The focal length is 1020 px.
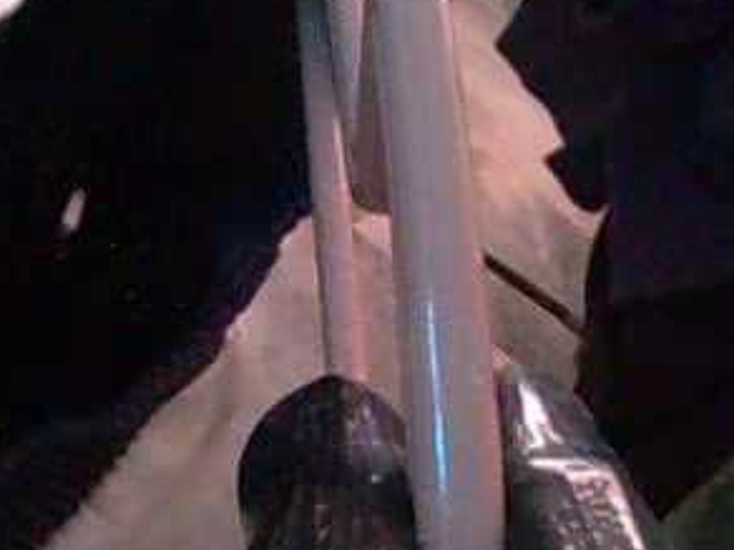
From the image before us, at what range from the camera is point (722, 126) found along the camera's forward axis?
536 millimetres

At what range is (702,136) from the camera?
54.6cm

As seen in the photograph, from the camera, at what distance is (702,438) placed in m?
0.617

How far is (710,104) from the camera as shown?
542 mm

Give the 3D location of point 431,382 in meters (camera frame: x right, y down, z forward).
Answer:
(0.005, 0.008, 0.075)

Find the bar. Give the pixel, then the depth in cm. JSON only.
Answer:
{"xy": [416, 139], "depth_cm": 8.2}

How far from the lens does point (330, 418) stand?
0.077m

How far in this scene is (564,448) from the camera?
0.072 metres

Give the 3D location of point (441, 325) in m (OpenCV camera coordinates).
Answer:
(0.006, 0.004, 0.077)

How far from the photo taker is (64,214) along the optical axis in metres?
0.172

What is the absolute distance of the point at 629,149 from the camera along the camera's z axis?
0.602m

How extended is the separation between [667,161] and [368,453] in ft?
1.748
